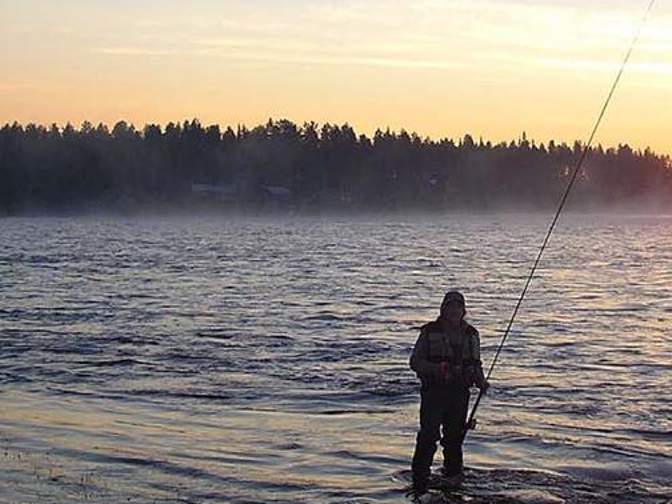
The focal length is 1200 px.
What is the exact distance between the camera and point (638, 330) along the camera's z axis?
1281 inches

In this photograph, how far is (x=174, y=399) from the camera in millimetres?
20889

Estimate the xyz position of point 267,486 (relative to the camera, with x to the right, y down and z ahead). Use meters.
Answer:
(-0.80, 2.77, 14.38)

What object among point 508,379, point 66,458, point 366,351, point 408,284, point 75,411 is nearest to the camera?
point 66,458

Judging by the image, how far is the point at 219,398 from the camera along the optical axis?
828 inches

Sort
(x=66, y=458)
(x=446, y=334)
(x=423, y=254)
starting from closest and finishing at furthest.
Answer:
(x=446, y=334), (x=66, y=458), (x=423, y=254)

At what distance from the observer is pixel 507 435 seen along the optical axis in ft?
57.8

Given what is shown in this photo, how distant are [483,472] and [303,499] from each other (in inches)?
103

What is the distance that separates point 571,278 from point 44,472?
43.3 meters

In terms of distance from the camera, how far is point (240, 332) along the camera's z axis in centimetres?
3167

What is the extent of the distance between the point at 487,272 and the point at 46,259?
924 inches

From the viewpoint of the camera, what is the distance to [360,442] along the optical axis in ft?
56.4

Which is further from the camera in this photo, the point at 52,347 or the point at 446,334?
the point at 52,347

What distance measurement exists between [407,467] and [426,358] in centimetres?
257

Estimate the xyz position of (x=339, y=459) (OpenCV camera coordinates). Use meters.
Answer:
(0.05, 2.74, 15.99)

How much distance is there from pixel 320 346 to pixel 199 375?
5421 mm

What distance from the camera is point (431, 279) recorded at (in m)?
53.6

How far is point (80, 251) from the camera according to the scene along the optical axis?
2979 inches

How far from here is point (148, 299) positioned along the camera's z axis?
41.9 metres

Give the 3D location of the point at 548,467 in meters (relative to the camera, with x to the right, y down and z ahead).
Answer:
(2.77, 2.81, 15.45)

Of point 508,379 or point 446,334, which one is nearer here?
point 446,334

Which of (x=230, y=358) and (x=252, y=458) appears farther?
(x=230, y=358)

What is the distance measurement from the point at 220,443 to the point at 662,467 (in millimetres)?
6075
